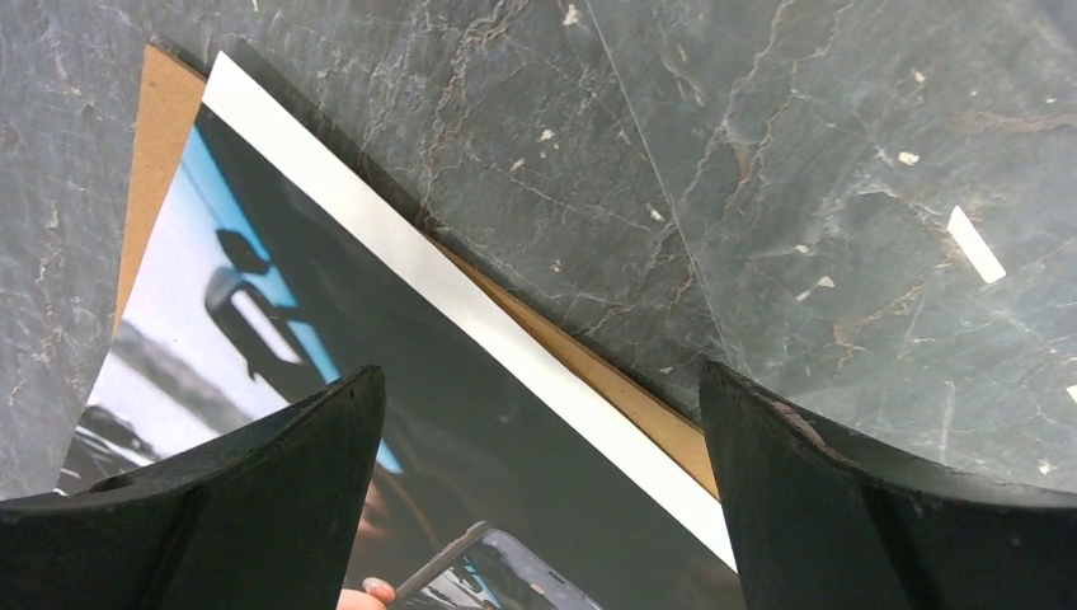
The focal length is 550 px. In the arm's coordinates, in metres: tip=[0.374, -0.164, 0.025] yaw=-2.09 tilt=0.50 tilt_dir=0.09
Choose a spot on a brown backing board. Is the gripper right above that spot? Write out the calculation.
Brown backing board: pixel (173, 85)
Going straight down, the gripper lands at: (550, 356)
Error right in the picture ~ -0.107 m
Error up in the picture ~ 0.072 m
Picture right, in the arm's axes = (cos(yaw), sin(yaw)) = (cos(-2.09), sin(-2.09)) = (-0.496, -0.868)
Picture up, in the arm's axes = (-sin(yaw), cos(yaw)) = (0.868, -0.496)
Move = error right * picture right + error up * picture up = -0.107 * (-0.496, -0.868) + 0.072 * (0.868, -0.496) = (0.116, 0.057) m
Goal = tip + move = (0.374, -0.164) + (0.116, 0.057) = (0.490, -0.107) m
Distance to move = sqrt(0.116**2 + 0.057**2) = 0.129 m
Lined up (within 0.02 m)? 0.129 >= 0.02, so no
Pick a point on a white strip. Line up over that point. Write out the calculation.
White strip: pixel (967, 235)
Going straight down, the gripper lands at: (550, 356)
Error right in the picture ~ 0.092 m
Error up in the picture ~ 0.045 m
Picture right, in the arm's axes = (cos(yaw), sin(yaw)) = (cos(-2.09), sin(-2.09)) = (-0.496, -0.868)
Picture up, in the arm's axes = (-sin(yaw), cos(yaw)) = (0.868, -0.496)
Move = error right * picture right + error up * picture up = 0.092 * (-0.496, -0.868) + 0.045 * (0.868, -0.496) = (-0.007, -0.102) m
Goal = tip + move = (0.374, -0.164) + (-0.007, -0.102) = (0.367, -0.266) m
Distance to move = sqrt((-0.007)**2 + (-0.102)**2) = 0.102 m
Lined up already (within 0.02 m)? 0.102 >= 0.02, so no
